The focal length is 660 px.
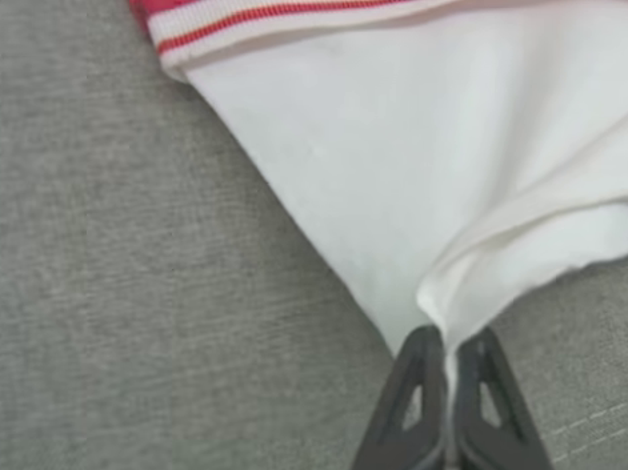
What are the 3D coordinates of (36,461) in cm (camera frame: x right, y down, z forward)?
(-5.4, 4.4, 13.3)

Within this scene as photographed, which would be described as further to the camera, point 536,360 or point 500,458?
point 536,360

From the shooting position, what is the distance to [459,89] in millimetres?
161

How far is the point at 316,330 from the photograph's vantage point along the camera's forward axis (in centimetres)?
14.9

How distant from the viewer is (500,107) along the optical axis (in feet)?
0.520

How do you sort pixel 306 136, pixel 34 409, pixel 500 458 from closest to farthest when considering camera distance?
pixel 500 458 → pixel 34 409 → pixel 306 136

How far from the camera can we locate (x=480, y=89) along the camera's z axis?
0.161 metres

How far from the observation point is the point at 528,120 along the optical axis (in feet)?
0.514

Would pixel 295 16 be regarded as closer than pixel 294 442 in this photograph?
No

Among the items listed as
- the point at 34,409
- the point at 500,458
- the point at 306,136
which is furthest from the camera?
the point at 306,136

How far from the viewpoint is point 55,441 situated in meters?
0.134

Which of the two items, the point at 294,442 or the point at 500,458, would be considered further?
the point at 294,442

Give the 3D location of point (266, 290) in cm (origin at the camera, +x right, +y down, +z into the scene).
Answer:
(-1.1, 1.3, 15.0)

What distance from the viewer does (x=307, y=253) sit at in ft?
0.508

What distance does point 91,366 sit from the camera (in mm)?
140

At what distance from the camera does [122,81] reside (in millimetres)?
164

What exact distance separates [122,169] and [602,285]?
12.2 cm

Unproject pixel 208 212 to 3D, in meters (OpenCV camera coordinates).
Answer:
(-0.023, -0.005, 0.155)

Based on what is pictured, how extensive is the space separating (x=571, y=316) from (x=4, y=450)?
0.427 feet

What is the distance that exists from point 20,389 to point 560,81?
14.1 cm

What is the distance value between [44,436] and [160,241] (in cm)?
4.6

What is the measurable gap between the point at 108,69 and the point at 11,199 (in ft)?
0.124

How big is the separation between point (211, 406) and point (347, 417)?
0.029 metres
